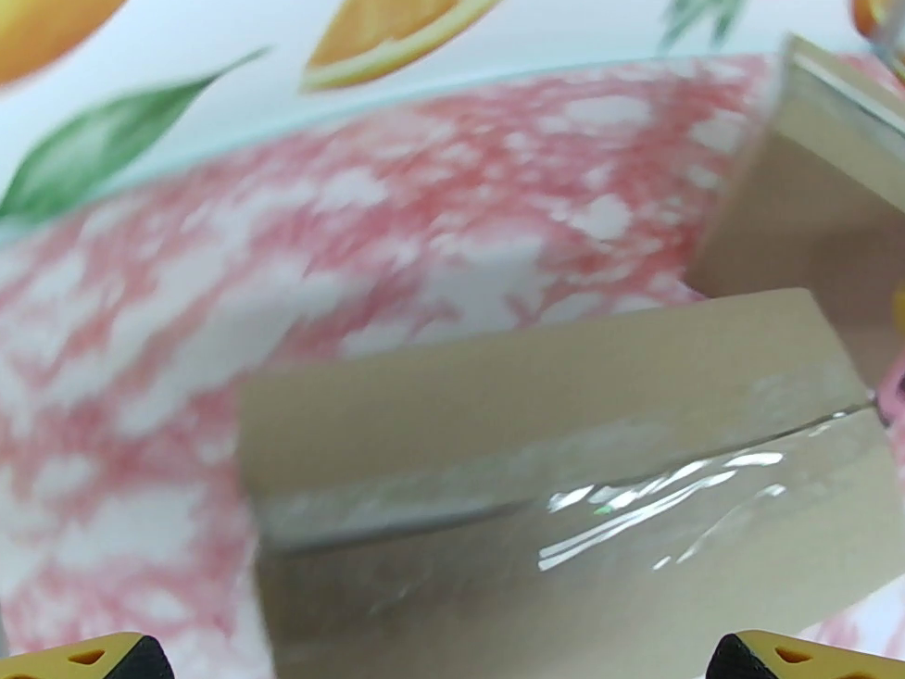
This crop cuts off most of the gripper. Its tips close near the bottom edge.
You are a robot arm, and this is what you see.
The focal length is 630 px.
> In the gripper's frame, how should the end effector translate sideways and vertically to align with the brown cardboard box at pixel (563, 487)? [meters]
0.047 m to the right, 0.032 m down.
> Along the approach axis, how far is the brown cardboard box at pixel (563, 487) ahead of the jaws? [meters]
Around 0.084 m.
